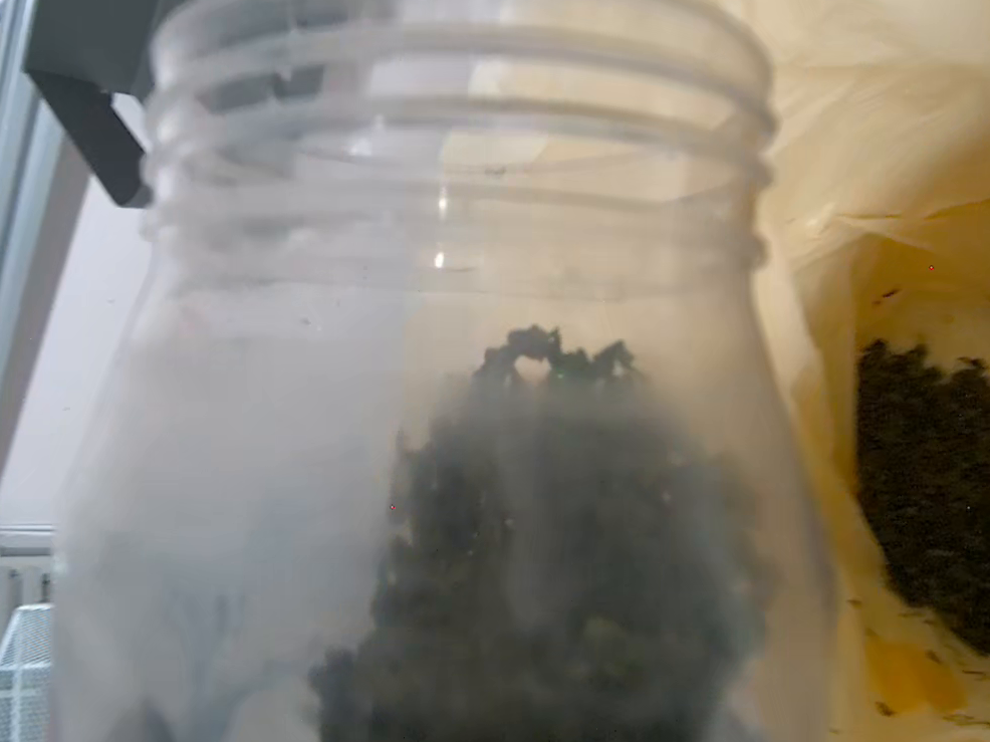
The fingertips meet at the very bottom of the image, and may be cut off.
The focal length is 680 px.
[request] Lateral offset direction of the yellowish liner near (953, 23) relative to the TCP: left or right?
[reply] Right.
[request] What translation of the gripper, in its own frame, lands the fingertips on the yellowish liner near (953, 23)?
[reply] 6.7 inches to the right; 3.1 inches up; 6.5 inches forward.
